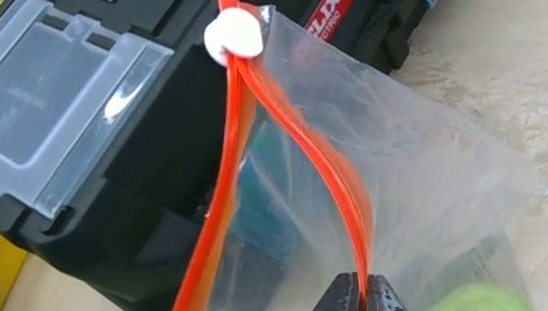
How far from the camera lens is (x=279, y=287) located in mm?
426

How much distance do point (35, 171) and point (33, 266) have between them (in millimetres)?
296

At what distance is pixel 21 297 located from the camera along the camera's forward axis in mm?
560

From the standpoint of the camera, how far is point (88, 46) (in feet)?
1.096

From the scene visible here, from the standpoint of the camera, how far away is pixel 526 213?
0.388 metres

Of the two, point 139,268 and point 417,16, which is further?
point 417,16

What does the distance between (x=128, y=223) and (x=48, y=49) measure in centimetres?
12.1

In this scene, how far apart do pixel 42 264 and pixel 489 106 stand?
1.410 feet

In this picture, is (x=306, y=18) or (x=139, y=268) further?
(x=306, y=18)

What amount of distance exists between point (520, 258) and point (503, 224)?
0.027 metres

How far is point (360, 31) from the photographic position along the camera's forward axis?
381 mm

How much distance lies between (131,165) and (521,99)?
300 millimetres

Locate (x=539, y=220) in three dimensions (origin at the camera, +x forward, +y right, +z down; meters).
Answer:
(0.381, 0.191, 0.048)

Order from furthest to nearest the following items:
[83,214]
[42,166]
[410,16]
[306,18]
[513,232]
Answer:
[410,16]
[513,232]
[306,18]
[42,166]
[83,214]

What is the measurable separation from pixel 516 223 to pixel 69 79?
306 mm

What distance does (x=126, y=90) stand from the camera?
0.305 meters

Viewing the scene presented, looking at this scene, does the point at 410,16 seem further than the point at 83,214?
Yes

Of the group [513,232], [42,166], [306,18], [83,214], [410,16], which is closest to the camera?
[83,214]

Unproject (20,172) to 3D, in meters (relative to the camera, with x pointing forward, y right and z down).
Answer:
(0.311, -0.127, 0.009)

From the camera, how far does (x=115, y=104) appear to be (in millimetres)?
304

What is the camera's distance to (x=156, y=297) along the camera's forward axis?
1.091 ft

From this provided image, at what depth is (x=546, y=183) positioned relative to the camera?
0.390 m

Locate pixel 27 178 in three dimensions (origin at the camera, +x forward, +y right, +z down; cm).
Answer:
(30.7, -12.1, 1.1)
